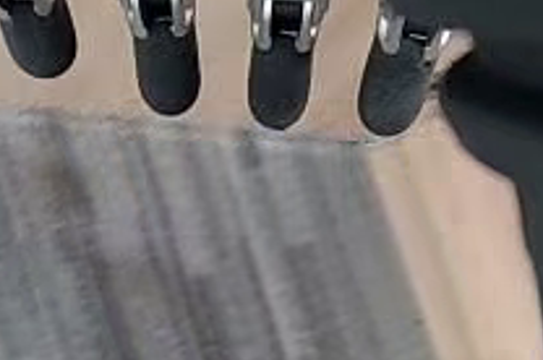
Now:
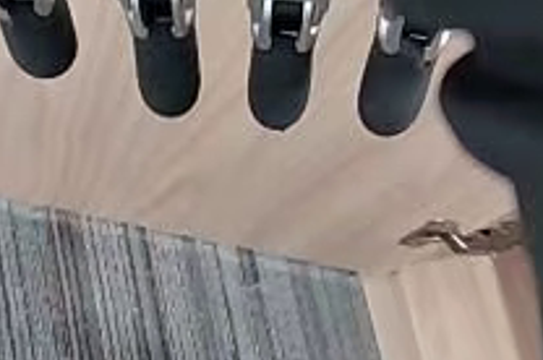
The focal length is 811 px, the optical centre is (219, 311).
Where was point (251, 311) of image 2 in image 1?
[256, 197]
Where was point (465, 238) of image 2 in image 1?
hidden
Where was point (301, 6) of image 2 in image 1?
on the gripper
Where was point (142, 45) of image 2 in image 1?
on the gripper
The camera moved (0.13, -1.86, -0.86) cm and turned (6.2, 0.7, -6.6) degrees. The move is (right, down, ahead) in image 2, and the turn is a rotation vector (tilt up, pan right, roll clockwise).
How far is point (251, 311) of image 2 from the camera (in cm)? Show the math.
In image 1: (256, 197)
Lens distortion: small
Without the rotation = (256, 197) rotated by (-6.2, -0.7, 6.6) degrees = (254, 290)
Parallax in y = 290 - 311 = -21 px
Pixels from centre = 290 - 311 = -21 px
Depth = (focal length · move down - pixels from centre · move ahead) / parallax = (811 · (-1.86) - (-21) · (-0.86)) / (-21) = (-1508.46 - 18.06) / (-21) = -1526.52 / (-21) = 72.7 cm
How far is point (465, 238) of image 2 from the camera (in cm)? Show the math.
In image 1: hidden, so can't triangulate
Depth ≈ 64.8 cm
